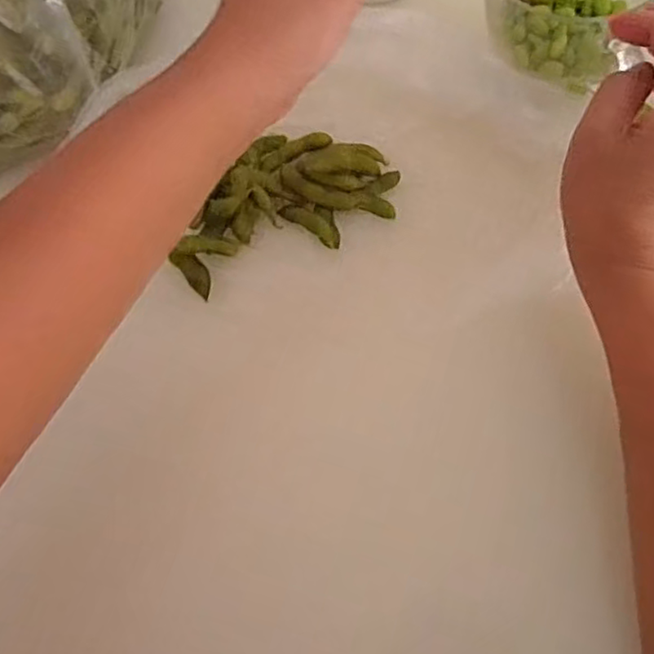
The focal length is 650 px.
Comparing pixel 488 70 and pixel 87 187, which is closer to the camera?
pixel 87 187

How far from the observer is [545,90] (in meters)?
0.36

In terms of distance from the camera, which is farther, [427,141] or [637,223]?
[427,141]

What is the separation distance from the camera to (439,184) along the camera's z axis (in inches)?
14.86

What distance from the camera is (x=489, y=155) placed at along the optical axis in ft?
1.22

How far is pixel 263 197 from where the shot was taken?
0.38 metres

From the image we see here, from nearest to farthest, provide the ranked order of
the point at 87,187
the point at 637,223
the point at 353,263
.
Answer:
1. the point at 87,187
2. the point at 637,223
3. the point at 353,263

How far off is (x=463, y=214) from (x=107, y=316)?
0.663 feet

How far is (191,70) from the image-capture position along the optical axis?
0.756 ft

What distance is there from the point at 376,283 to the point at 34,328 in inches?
7.28

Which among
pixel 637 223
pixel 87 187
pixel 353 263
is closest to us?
pixel 87 187

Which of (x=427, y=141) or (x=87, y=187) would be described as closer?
(x=87, y=187)

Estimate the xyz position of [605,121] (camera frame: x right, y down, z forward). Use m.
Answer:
(0.123, -0.091, 0.265)

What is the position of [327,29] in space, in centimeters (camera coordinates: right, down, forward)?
(0.1, -11.6, 23.9)

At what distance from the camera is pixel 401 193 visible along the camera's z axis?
0.38m

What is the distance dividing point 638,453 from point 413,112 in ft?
0.78

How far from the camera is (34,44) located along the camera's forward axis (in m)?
0.36

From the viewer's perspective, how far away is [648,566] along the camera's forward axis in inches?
10.39

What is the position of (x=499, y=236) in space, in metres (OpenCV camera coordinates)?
(0.098, -0.053, 0.354)

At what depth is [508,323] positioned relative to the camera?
0.35m

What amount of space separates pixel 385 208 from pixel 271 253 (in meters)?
0.07

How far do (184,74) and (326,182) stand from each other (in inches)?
6.00

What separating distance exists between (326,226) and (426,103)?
0.339 ft
